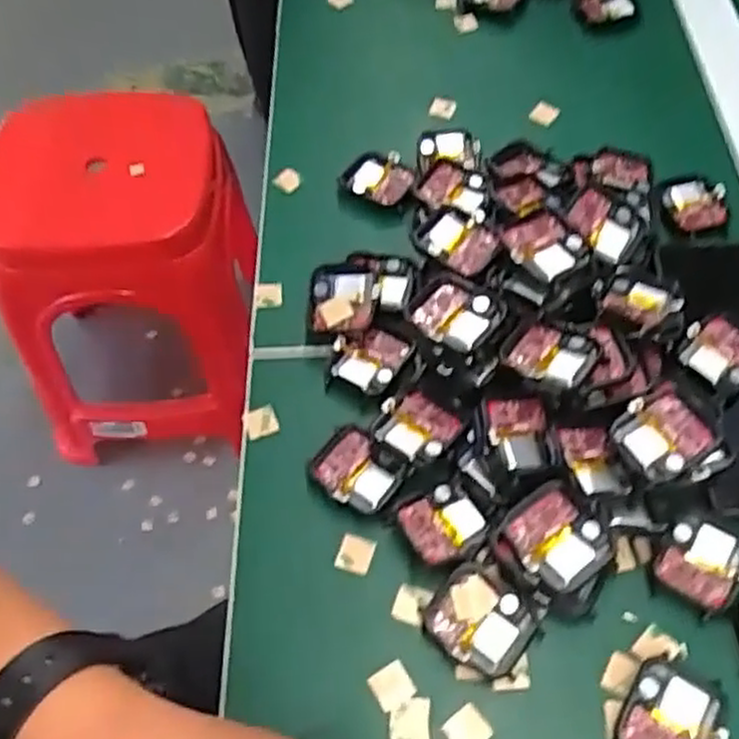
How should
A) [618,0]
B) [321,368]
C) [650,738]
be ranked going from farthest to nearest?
[618,0]
[321,368]
[650,738]

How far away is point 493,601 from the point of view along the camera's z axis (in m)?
0.33

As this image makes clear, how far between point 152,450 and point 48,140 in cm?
46.0

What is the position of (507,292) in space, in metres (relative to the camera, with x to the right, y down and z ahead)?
(0.068, -0.038, 0.383)

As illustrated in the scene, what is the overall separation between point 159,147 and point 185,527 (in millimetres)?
531

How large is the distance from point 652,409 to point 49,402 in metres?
0.95

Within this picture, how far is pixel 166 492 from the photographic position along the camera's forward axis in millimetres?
1164

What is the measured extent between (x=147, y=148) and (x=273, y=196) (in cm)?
53.1

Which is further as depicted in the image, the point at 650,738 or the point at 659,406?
the point at 659,406

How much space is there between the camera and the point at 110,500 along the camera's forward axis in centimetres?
116.4

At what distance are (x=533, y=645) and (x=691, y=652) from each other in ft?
0.22

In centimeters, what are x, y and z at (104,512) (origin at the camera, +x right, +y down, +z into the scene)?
(-38.7, 20.9, 115.5)

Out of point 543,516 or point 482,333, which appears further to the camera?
point 482,333

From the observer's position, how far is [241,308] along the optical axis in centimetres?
93.4

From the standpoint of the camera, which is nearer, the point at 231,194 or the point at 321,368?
the point at 321,368

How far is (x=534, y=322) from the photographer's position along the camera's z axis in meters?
0.38

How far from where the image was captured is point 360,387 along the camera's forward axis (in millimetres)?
401

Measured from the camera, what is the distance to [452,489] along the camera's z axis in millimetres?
363

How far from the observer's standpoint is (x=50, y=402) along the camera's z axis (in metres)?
1.10

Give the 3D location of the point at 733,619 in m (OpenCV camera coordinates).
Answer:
(0.156, 0.107, 0.323)

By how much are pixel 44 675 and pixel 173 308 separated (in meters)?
0.69

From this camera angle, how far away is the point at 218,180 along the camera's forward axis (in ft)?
3.29

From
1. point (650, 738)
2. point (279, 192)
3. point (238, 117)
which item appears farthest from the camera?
point (238, 117)
